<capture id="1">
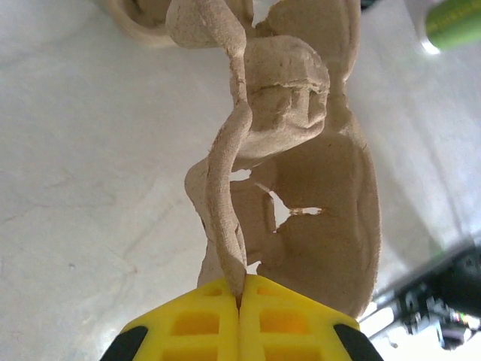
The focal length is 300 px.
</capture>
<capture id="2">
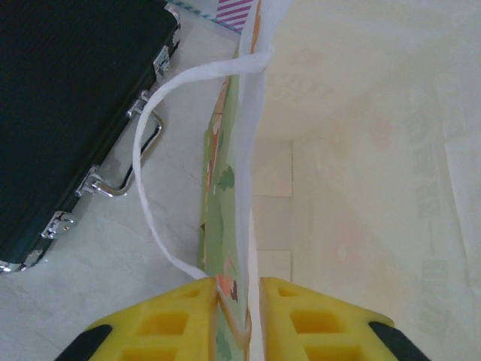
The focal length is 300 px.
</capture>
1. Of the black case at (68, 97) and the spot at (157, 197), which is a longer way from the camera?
the spot at (157, 197)
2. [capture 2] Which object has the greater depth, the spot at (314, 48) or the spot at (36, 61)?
the spot at (36, 61)
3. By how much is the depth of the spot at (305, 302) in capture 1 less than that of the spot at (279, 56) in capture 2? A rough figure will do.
14 cm
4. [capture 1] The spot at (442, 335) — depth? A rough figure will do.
around 46 cm
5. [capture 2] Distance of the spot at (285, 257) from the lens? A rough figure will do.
around 35 cm
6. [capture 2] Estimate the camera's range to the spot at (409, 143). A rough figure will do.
around 20 cm
